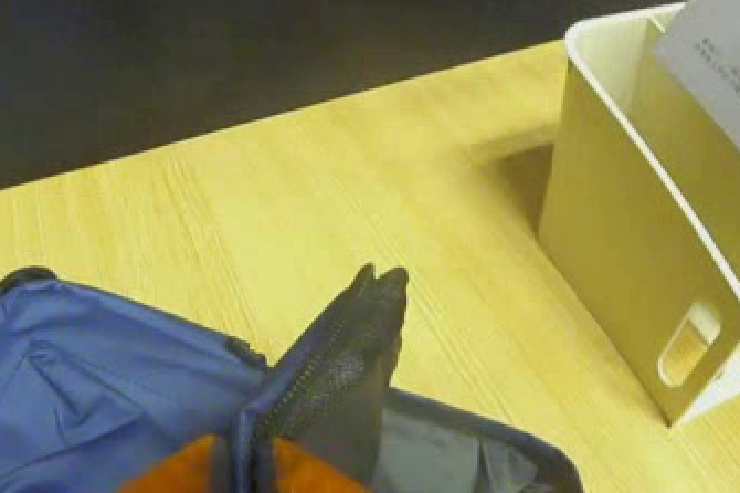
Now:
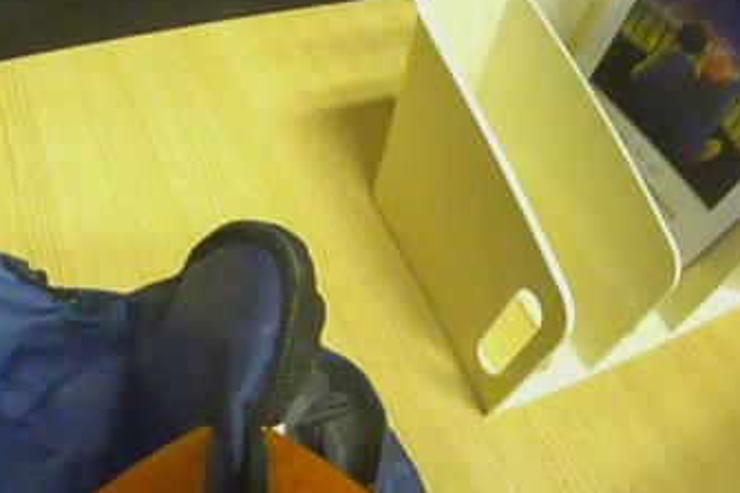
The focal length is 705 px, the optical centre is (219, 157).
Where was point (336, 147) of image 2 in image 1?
[498, 197]
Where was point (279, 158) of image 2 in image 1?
[446, 213]
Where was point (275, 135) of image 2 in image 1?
[439, 193]
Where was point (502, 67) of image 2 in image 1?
[647, 101]
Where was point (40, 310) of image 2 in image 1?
[264, 367]
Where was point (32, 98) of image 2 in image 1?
[203, 174]
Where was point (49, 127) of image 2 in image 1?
[225, 200]
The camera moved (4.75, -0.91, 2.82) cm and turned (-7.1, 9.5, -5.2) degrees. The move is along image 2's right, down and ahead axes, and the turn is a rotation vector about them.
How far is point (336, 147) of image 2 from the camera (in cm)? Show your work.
Match in image 1: (498, 197)
Lens distortion: too large to triangulate
Depth ≈ 60.2 cm
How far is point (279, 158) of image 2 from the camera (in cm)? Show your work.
Match in image 1: (446, 213)
Lens distortion: too large to triangulate
Depth ≈ 59.1 cm
